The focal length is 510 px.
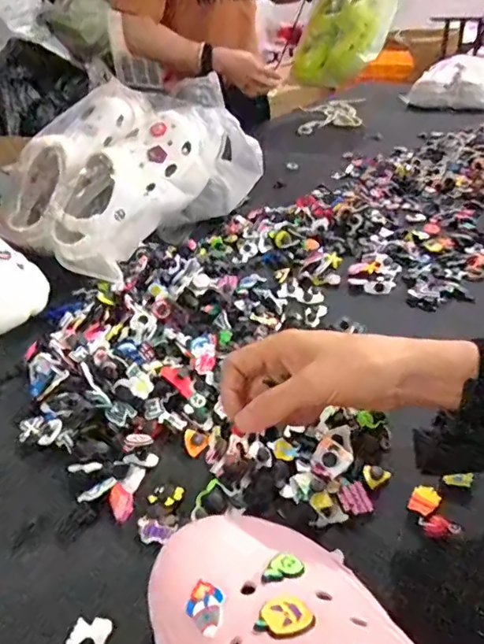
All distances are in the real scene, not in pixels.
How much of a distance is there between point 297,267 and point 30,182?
0.394 m

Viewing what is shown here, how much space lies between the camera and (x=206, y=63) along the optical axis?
3.692 ft

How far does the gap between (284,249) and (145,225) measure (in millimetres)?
197

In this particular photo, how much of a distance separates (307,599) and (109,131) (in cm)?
68.3

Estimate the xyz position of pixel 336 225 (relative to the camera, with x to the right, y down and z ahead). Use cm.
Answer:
(14.3, -14.5, 77.5)

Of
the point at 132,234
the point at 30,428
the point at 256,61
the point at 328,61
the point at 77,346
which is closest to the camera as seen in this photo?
the point at 30,428

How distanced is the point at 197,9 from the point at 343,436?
1.039 meters

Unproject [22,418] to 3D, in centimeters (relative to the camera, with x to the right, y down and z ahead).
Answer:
(-20.9, 9.2, 48.9)

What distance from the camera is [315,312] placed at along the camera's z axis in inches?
23.89

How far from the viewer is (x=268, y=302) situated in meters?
0.620

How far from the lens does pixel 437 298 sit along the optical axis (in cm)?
61.5

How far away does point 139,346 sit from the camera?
0.559 metres

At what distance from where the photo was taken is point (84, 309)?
0.610m

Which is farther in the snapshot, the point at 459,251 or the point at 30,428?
the point at 459,251

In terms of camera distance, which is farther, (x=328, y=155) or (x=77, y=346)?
(x=328, y=155)

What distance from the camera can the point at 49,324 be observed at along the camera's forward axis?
0.617 metres

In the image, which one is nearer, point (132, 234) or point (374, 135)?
point (132, 234)

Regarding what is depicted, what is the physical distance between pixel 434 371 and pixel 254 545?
15.0cm

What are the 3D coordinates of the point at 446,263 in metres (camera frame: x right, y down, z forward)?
(0.271, -0.078, 0.682)

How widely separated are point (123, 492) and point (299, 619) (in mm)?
207

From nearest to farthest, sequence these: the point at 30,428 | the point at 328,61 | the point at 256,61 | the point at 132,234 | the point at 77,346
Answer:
the point at 30,428, the point at 77,346, the point at 132,234, the point at 256,61, the point at 328,61

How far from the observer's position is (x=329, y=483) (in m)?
0.400

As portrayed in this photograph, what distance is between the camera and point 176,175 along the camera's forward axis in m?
0.707
